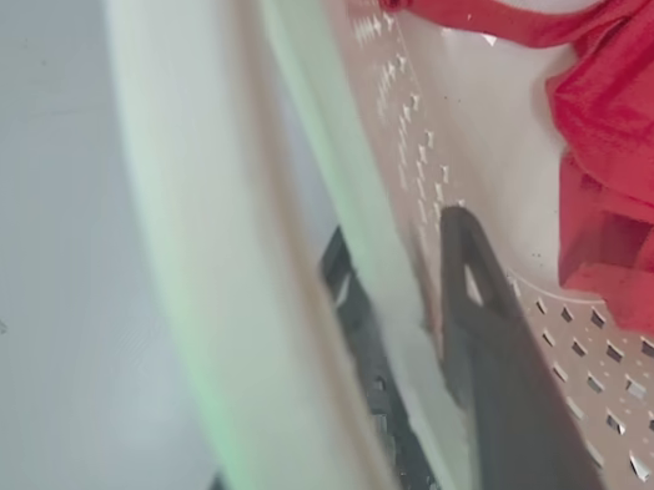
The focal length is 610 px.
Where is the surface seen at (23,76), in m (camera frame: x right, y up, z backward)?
(-0.223, 0.126, -0.480)

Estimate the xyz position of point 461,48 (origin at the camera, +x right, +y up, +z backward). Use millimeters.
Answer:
(54, 79, -236)

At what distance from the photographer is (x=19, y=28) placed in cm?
47.1

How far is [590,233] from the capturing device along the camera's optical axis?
237 millimetres

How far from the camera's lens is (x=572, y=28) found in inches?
8.74

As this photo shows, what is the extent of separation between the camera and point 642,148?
0.709 feet

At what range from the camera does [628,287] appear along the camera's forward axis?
0.728ft

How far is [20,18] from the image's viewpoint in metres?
0.469

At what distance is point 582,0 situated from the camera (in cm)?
20.9

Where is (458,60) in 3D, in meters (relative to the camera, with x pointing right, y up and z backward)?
(0.053, 0.074, -0.237)

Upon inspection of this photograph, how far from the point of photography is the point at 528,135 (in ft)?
0.802

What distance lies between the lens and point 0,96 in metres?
0.486
